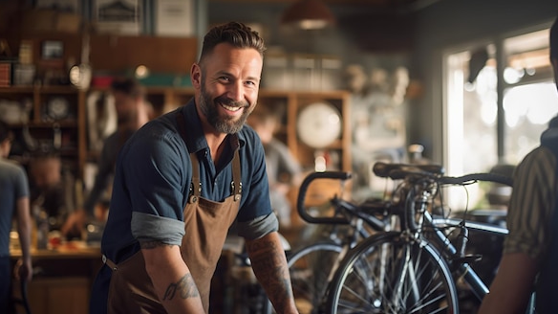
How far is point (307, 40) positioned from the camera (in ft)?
31.8

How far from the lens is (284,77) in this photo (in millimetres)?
9450

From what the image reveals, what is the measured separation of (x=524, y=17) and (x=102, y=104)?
14.1 feet

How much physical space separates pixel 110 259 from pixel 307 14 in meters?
5.00

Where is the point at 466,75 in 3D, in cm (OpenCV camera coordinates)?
(220, -96, 895)

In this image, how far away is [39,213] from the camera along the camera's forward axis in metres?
5.27

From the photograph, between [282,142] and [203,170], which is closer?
[203,170]

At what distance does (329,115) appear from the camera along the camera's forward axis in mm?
9184

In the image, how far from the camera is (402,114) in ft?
32.6

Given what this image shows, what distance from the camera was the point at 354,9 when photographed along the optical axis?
32.4 feet

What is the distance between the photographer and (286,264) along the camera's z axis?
2.62 metres

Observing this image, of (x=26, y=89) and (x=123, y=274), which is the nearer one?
(x=123, y=274)

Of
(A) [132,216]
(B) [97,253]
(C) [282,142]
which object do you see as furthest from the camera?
(C) [282,142]

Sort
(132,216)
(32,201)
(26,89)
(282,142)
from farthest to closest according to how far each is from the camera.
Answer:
(282,142) > (26,89) > (32,201) > (132,216)

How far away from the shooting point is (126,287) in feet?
7.84

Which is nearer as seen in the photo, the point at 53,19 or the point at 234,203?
the point at 234,203

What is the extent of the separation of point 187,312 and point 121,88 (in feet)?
10.9

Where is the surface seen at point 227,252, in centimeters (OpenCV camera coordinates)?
(-33, 61, 492)

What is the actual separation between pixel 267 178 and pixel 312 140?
258 inches

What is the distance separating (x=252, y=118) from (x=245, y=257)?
331 centimetres

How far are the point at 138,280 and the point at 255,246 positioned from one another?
424 mm

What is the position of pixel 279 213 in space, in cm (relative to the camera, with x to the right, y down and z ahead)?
(0, 49, 670)

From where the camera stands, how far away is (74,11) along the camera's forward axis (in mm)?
8111
